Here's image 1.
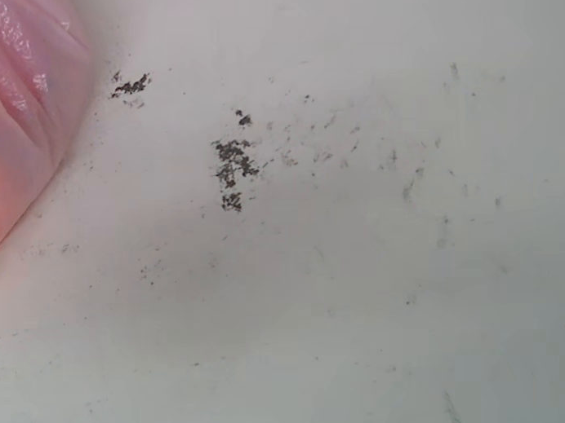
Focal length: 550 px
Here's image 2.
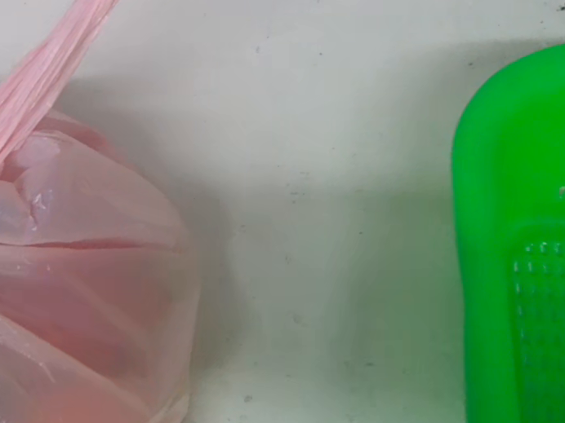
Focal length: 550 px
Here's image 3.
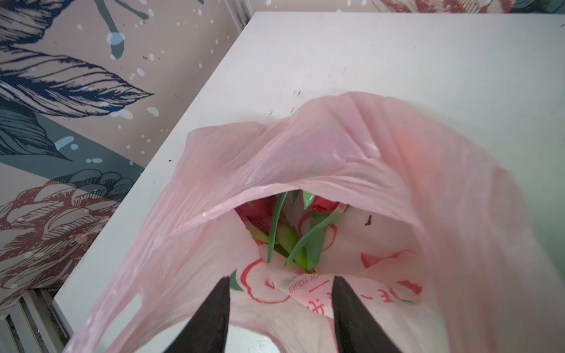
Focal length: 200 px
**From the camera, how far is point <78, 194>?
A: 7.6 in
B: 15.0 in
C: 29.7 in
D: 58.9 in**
B

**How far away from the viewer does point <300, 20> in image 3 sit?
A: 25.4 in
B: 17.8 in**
B

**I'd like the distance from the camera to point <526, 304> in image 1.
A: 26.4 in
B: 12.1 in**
B

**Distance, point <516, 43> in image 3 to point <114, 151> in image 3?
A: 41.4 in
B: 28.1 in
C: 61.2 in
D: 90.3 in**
B

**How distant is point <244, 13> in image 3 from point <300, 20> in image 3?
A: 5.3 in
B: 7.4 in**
B

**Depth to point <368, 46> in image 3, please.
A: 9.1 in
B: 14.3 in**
B

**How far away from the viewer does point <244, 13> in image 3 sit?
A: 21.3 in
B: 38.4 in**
A

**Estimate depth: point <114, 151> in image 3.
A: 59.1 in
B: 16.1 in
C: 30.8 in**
B

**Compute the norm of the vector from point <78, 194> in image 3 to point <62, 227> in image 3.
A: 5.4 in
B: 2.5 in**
B

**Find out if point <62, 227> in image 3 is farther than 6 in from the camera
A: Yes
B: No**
A

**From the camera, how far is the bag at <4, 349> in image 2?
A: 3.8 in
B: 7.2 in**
B

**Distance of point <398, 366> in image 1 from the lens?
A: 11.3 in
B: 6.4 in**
A

